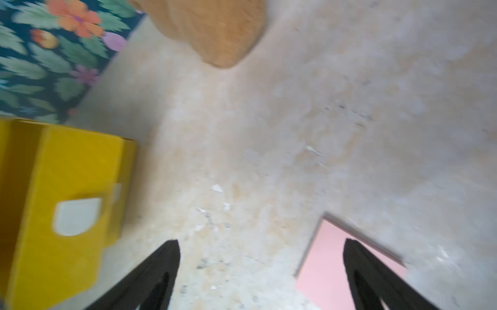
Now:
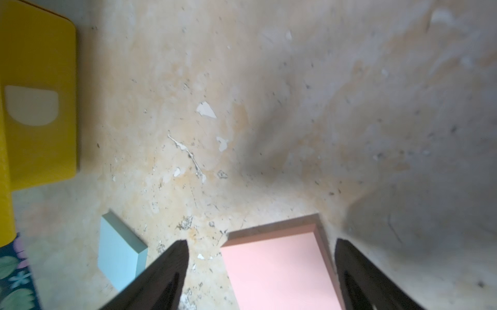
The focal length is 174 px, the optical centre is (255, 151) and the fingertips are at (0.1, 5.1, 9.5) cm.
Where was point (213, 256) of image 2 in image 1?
[222, 284]
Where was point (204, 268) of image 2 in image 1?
[215, 296]
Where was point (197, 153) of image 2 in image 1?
[211, 213]
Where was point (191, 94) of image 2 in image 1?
[208, 180]
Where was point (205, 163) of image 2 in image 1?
[217, 219]
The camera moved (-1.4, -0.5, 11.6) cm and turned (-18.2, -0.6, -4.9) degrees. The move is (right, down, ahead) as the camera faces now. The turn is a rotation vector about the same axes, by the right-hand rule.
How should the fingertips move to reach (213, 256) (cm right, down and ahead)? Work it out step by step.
Match in image 1: (222, 284)
Lens distortion: small, but non-square pixels can throw off triangulation
Depth by eye: about 15.2 cm
Right of the camera: about -3.7 cm
Down from the camera: about 8.7 cm
Offset = (right, down, depth) - fingertips = (-3.7, 8.7, 15.2) - (0.1, 5.1, 9.5) = (-3.8, 3.6, 5.7) cm
If I closed now, would that point be between the fingertips? no
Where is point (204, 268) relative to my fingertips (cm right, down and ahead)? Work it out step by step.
Match in image 1: (215, 296)
Lens distortion: small, but non-square pixels can throw off triangulation
Depth by eye: about 15.9 cm
Right of the camera: about -4.8 cm
Down from the camera: about 10.0 cm
Offset = (right, down, depth) - fingertips = (-4.8, 10.0, 15.9) - (0.1, 5.1, 9.5) = (-4.9, 4.9, 6.4) cm
If I closed now, would that point be between the fingertips? no
